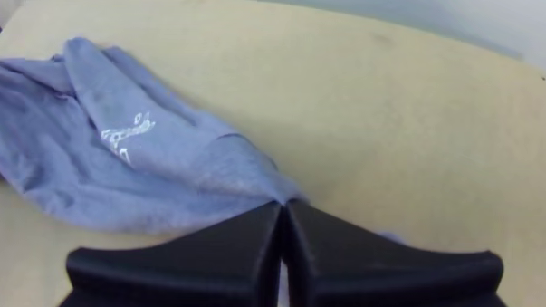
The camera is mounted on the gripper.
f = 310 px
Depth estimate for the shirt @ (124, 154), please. Approximately 32.7 cm.
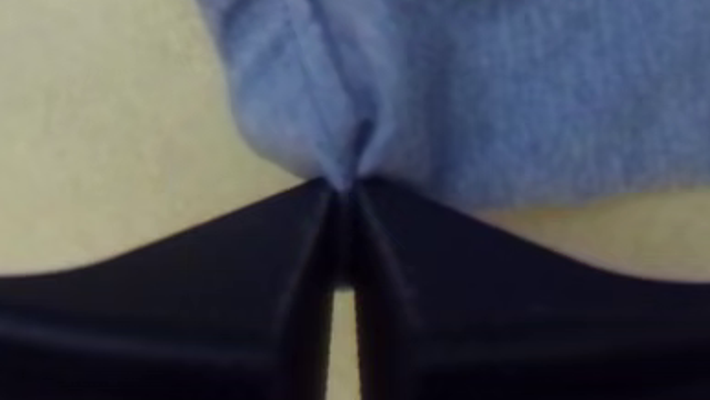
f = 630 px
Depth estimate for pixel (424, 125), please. Approximately 11.7 cm.
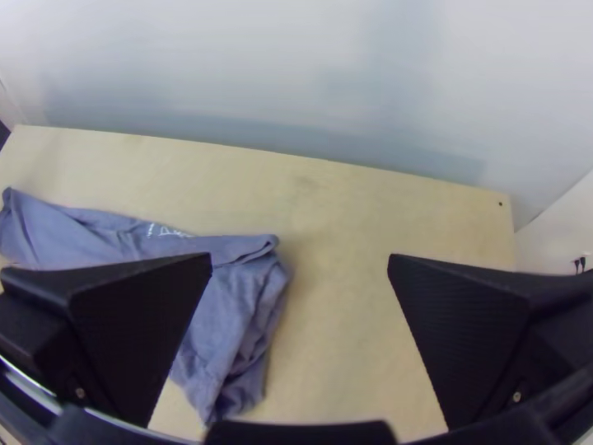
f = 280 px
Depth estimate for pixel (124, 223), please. Approximately 33.8 cm.
